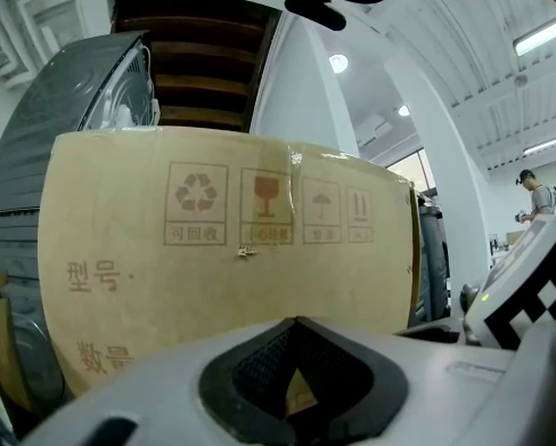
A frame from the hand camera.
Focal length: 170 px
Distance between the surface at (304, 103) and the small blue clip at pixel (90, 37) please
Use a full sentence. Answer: No small blue clip in view, so I can't say.
Locate any box and estimate the distance from the camera (centimetres). Answer: (229, 277), 13.1 centimetres
Depth to the surface at (434, 272), please. Tell me briefly. Answer: 94.1 centimetres or so.
